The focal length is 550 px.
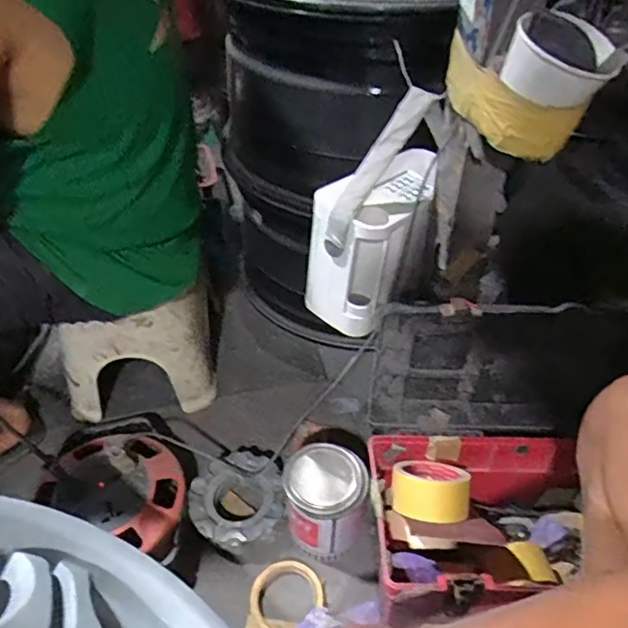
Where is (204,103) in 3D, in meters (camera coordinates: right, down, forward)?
(-0.274, -0.524, 1.378)

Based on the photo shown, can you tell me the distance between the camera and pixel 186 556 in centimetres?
74.1

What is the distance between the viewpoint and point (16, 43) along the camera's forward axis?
0.466 m

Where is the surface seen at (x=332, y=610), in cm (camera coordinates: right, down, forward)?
(2.4, 37.4, 70.0)

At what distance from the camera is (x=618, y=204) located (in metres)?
1.107

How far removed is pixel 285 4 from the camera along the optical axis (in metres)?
0.659

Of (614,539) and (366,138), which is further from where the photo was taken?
(366,138)

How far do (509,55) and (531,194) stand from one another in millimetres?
815

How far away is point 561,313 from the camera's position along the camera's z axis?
1.999 feet

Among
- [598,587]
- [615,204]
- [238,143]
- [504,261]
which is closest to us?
[598,587]

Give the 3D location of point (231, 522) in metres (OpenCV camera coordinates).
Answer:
(-0.112, 0.282, 0.748)

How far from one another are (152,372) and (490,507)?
1.839ft

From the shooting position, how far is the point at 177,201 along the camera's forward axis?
721 mm

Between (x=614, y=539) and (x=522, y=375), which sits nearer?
(x=614, y=539)

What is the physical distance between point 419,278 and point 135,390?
54.0 centimetres

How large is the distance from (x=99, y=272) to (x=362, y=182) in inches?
13.42

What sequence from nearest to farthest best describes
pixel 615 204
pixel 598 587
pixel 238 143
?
pixel 598 587 → pixel 238 143 → pixel 615 204

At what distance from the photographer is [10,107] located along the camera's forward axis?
524 millimetres

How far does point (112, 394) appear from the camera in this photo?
3.002 feet

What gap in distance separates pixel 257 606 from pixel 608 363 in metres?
0.528

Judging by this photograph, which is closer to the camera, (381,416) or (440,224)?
(440,224)

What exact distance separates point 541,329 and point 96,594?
1.793 ft

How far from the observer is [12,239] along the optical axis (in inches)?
24.27
